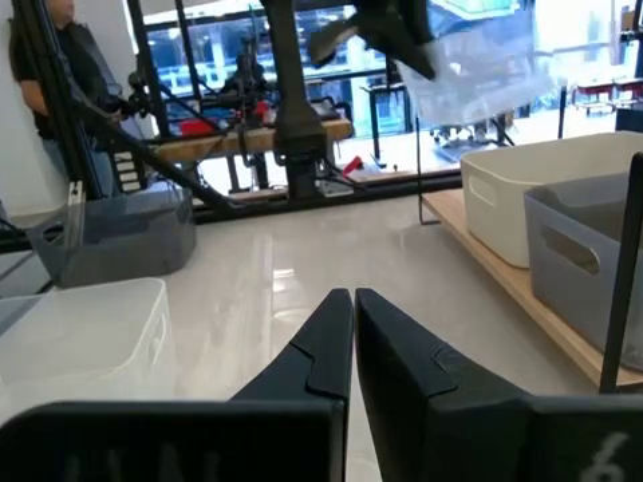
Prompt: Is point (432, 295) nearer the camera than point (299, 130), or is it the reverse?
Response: point (432, 295)

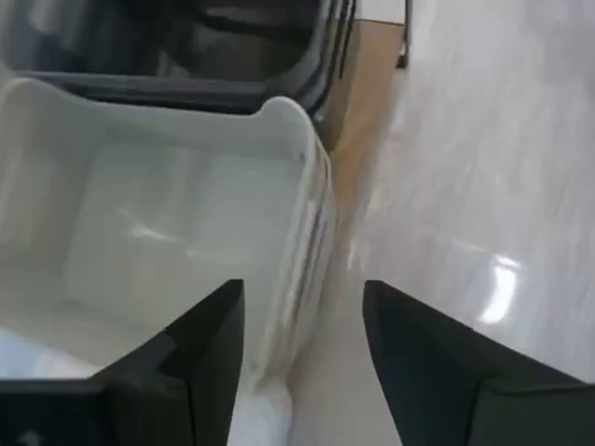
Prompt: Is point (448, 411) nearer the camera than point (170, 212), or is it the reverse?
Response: point (448, 411)

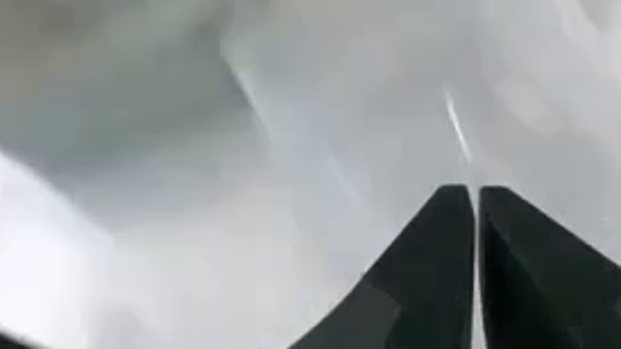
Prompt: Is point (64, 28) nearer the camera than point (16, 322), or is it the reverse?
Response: point (16, 322)

